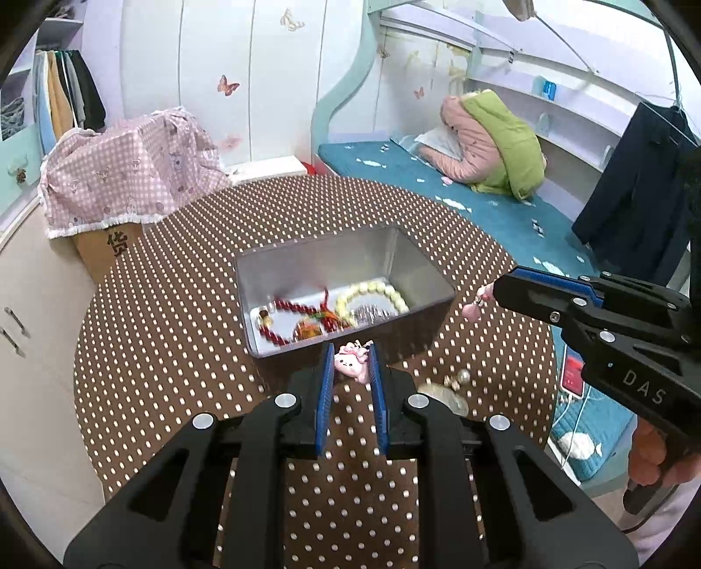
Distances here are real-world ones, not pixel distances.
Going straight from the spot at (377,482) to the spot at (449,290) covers 14.3 centimetres.
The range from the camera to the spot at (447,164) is 126.0 centimetres.
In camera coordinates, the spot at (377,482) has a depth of 14.0 centimetres.
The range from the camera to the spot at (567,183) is 110.7 centimetres.
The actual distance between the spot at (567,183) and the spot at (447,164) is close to 76.8 centimetres.
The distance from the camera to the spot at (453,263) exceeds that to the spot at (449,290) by 12.4 centimetres.
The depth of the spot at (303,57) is 107.5 centimetres.
